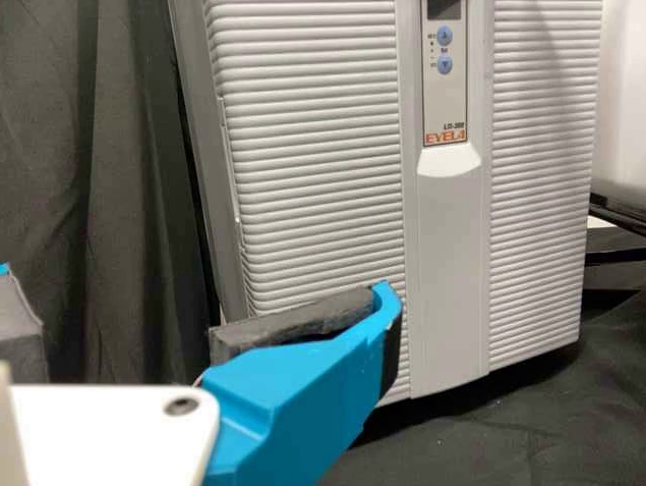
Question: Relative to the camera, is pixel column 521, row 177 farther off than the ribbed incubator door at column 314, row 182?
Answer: yes

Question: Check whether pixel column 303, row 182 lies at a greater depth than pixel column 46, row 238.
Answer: no

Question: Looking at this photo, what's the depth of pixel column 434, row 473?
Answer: approx. 36.3 centimeters

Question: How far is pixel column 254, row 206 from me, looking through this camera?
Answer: approx. 31.3 centimeters

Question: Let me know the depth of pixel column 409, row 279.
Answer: approx. 37.1 centimeters

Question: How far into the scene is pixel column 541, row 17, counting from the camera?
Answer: approx. 35.9 centimeters

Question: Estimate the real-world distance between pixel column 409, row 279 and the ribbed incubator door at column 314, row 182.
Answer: approx. 11.5 centimeters

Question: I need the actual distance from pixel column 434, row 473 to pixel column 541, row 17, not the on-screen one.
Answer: approx. 36.5 centimeters

